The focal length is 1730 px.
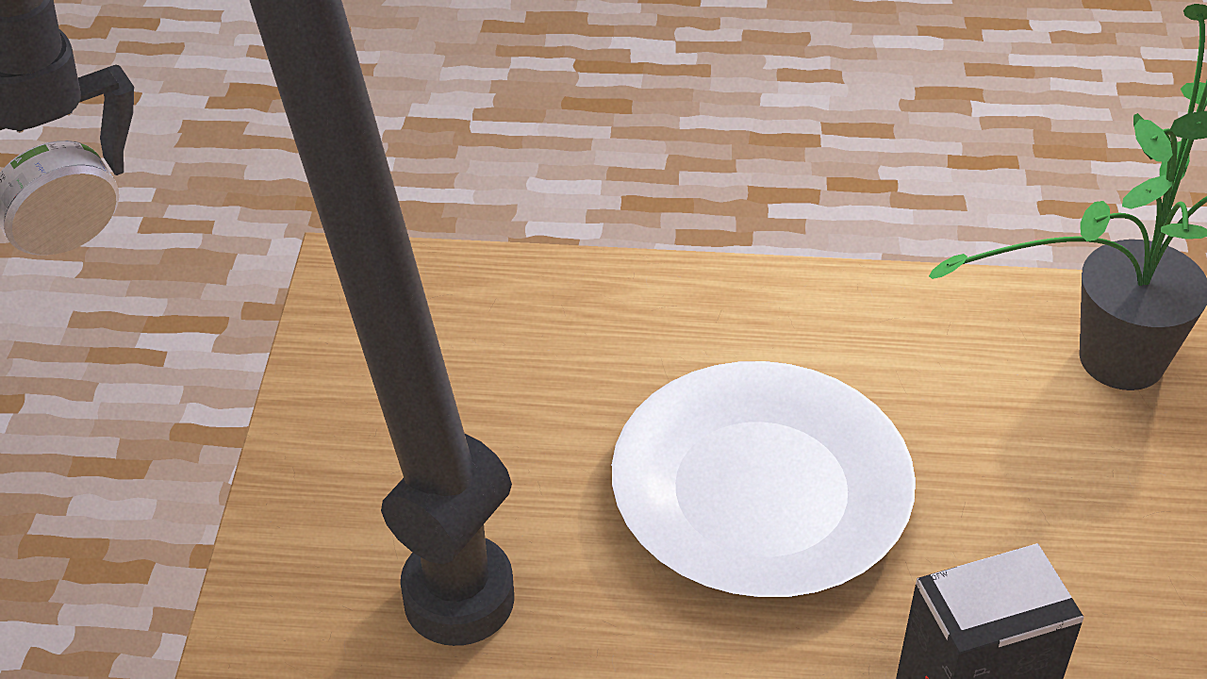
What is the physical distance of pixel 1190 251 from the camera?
8.153ft

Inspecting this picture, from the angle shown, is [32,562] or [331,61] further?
[32,562]

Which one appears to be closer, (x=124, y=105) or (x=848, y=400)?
(x=124, y=105)

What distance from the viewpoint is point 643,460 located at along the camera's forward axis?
1.360 m

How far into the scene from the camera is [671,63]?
2.798 meters

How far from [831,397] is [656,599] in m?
0.235

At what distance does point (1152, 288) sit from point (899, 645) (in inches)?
14.43

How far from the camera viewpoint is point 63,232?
4.074 ft

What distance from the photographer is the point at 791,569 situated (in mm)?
1291

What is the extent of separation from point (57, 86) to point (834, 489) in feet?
2.119

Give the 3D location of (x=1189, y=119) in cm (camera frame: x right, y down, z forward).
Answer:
(40.8, -15.3, 120.2)

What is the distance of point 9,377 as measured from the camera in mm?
2336

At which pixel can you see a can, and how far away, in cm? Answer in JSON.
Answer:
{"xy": [56, 197], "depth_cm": 121.2}

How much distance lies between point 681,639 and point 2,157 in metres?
1.772

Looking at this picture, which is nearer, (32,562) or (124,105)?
(124,105)

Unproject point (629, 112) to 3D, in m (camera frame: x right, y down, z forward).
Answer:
(0.041, -0.356, 2.713)

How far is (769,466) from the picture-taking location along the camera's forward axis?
1.368 m

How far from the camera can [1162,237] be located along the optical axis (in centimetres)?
133.1
